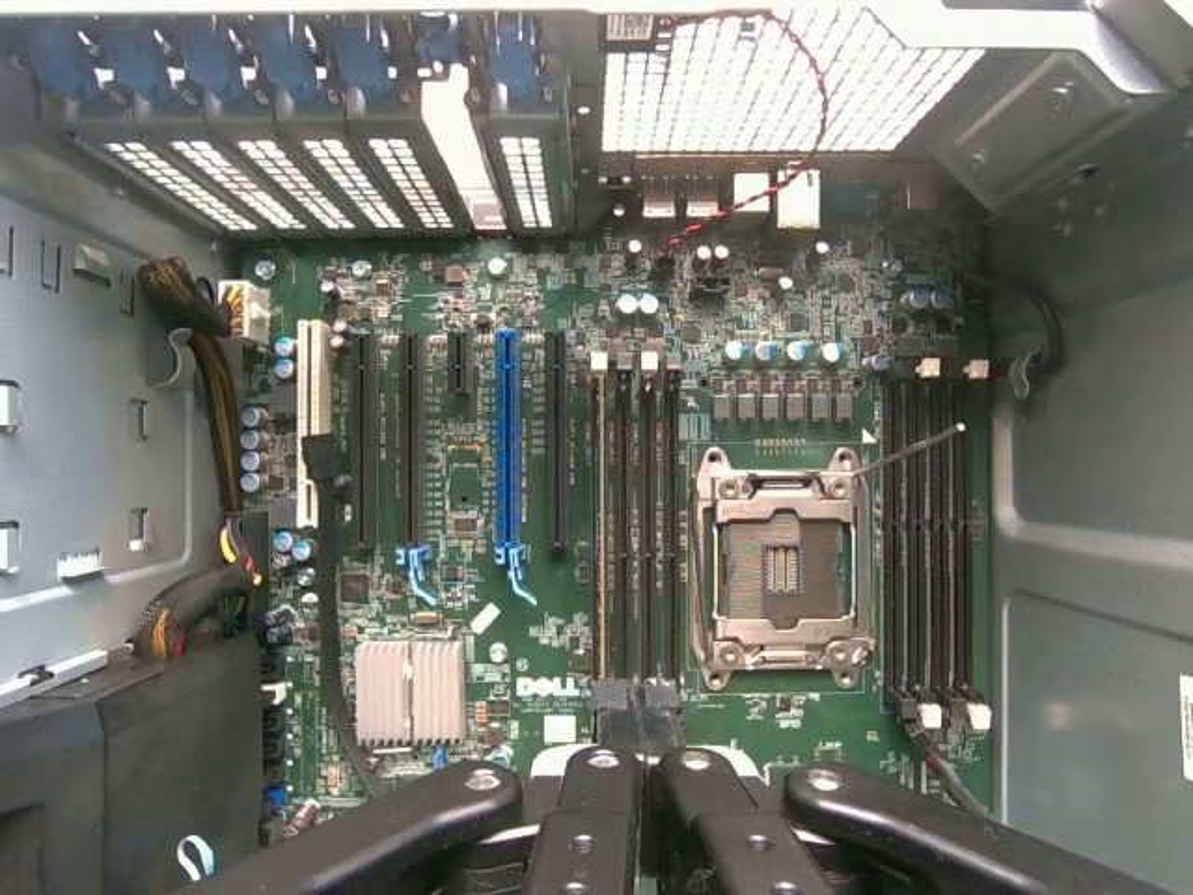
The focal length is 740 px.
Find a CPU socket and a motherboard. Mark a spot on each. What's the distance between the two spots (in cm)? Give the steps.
CPU socket: at (780, 536), depth ≈ 31.4 cm
Motherboard: at (616, 439), depth ≈ 31.6 cm
Difference in the image plane ≈ 8.1 cm
Depth difference = 31.6 − 31.4 = 0.2 cm
Distance = √(difference in the image plane² + depth difference²) = √(8.1² + 0.2²) = 8.1 cm
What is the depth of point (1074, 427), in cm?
27.2
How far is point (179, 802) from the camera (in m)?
0.233
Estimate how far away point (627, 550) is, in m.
0.314
